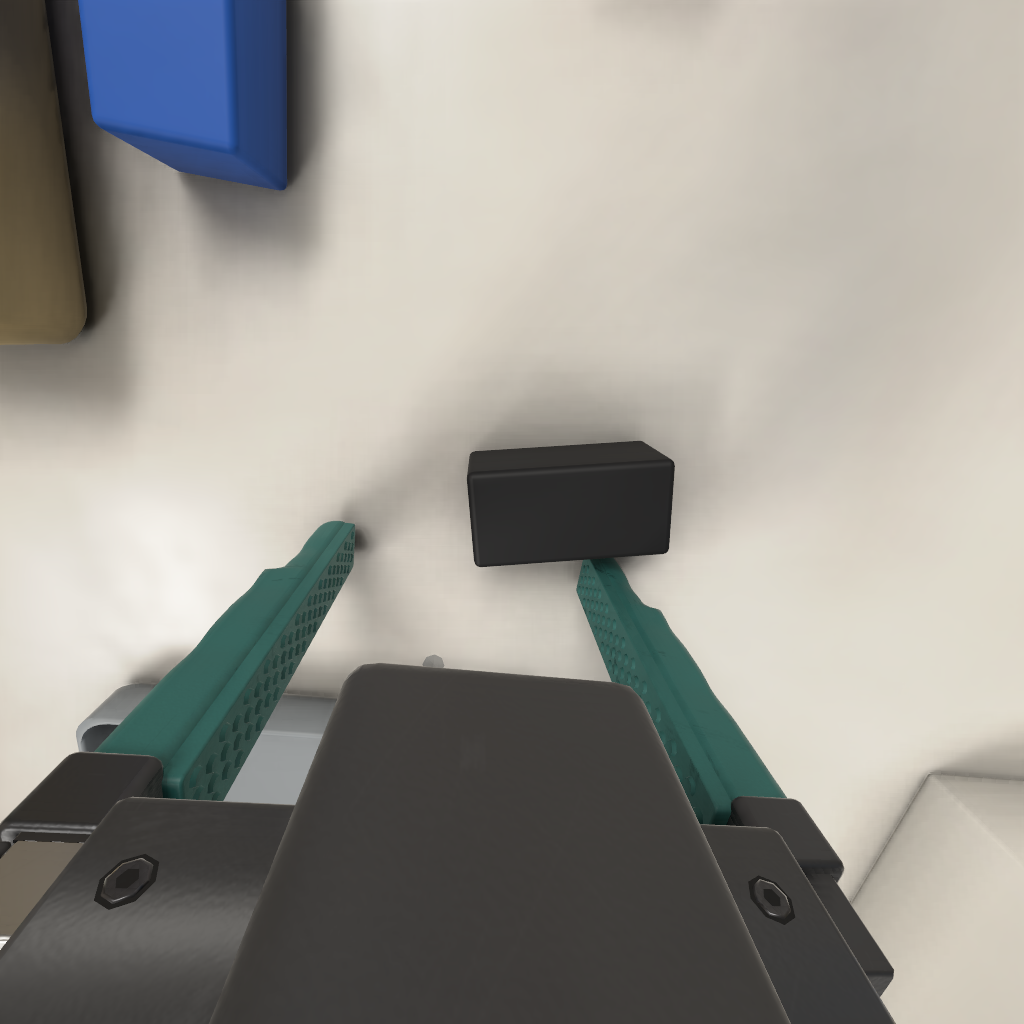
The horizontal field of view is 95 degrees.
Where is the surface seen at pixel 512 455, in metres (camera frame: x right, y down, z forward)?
(0.000, -0.018, 0.148)

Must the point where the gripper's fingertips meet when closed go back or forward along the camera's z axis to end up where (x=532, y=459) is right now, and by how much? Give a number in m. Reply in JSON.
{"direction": "back", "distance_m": 0.026}

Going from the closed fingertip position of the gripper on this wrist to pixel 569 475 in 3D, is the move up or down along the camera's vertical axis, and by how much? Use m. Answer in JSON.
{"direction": "up", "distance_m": 0.027}

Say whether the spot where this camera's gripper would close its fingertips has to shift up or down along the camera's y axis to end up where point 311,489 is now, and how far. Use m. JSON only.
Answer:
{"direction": "up", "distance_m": 0.024}

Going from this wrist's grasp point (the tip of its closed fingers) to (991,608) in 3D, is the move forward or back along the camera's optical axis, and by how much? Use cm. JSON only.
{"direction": "forward", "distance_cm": 2.7}

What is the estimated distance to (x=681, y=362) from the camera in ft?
0.50

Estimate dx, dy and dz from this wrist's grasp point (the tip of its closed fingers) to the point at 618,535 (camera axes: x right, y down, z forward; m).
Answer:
(0.047, -0.010, -0.028)

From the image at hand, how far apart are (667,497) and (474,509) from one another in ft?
0.18

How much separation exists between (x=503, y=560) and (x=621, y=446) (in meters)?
0.05

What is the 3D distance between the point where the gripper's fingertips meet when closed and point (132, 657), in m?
0.14

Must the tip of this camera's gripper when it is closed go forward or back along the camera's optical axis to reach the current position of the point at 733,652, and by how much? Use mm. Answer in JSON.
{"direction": "forward", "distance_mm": 27}

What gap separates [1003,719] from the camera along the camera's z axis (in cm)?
21.6

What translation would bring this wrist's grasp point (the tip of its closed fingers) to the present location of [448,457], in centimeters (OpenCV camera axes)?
(-0.7, -3.5, -0.8)

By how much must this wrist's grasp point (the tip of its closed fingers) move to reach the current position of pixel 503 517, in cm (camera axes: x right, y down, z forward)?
(1.2, -1.5, -3.2)

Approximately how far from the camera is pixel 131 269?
0.14m

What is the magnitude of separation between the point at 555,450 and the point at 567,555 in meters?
0.04

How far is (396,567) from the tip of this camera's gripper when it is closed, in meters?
0.03

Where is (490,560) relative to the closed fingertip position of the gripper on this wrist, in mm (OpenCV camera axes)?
(8, -2, -27)

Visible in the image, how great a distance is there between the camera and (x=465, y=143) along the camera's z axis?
5.08 inches

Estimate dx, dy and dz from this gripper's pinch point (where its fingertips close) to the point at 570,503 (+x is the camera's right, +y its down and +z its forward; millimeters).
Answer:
(32, -19, -32)
